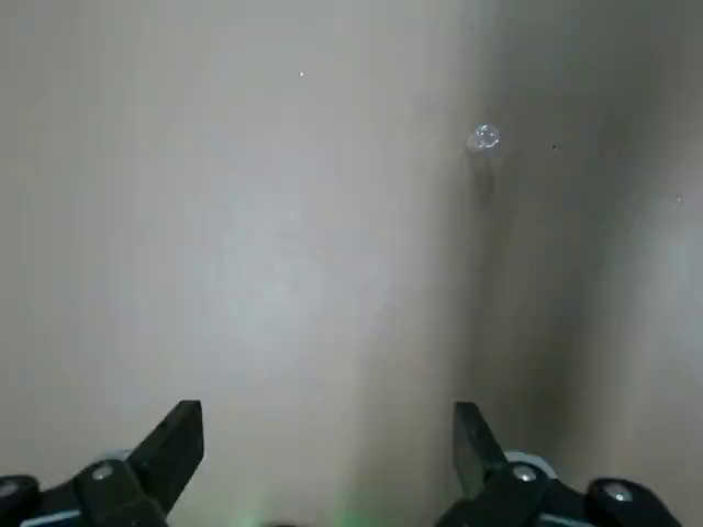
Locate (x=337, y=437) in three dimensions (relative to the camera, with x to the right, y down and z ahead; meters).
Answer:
(-0.024, 0.256, 0.647)

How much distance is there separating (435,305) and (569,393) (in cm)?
23.7

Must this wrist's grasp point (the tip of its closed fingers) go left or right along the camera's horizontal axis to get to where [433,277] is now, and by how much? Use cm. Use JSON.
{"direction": "right", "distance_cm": 11.8}

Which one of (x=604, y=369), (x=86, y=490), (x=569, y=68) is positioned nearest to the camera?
(x=86, y=490)

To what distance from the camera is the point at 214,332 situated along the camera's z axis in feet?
2.036

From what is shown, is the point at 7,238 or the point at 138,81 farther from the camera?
the point at 7,238

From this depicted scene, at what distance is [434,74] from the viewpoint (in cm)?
52.9

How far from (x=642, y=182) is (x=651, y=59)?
0.480 ft

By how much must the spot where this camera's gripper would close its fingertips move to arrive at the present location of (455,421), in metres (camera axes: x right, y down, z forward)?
(0.040, -0.003, -0.022)

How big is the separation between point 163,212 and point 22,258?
0.228m

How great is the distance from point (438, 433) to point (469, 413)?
1.822ft

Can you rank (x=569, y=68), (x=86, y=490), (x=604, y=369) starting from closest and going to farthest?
(x=86, y=490) < (x=569, y=68) < (x=604, y=369)

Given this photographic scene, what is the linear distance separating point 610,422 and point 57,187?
857mm

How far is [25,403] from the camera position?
0.665m

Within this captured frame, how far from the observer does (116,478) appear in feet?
0.310

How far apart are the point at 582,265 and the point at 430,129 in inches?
10.80

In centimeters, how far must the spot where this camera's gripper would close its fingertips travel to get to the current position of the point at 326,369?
47.8

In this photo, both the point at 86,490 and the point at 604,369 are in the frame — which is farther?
the point at 604,369

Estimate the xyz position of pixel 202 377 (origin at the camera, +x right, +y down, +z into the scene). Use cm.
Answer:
(-22.6, 16.1, 63.7)

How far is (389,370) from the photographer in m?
0.618

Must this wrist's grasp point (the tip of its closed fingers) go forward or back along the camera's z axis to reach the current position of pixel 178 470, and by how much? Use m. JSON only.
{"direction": "back", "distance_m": 0.031}

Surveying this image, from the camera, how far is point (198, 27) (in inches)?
20.94

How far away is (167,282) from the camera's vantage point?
1.995 feet

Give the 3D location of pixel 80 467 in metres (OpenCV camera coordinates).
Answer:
(-0.443, 0.322, 0.686)

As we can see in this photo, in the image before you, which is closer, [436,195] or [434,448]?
[436,195]

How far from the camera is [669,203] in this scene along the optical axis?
21.53 inches

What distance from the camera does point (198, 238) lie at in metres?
0.591
